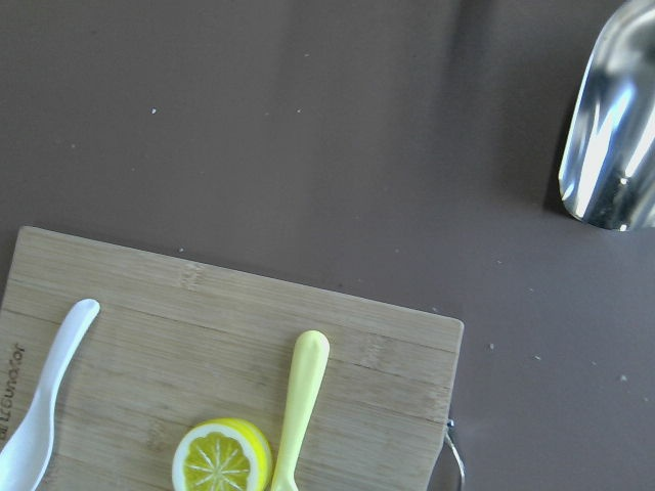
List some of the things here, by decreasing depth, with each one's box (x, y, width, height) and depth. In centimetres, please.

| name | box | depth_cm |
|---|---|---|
| wooden cutting board | [0, 227, 463, 264] | 32.8 |
| white spoon | [0, 299, 99, 192] | 32.2 |
| yellow utensil | [270, 330, 60, 161] | 30.3 |
| yellow lemon half | [172, 418, 100, 73] | 29.4 |
| shiny metal scoop | [559, 0, 96, 231] | 29.2 |

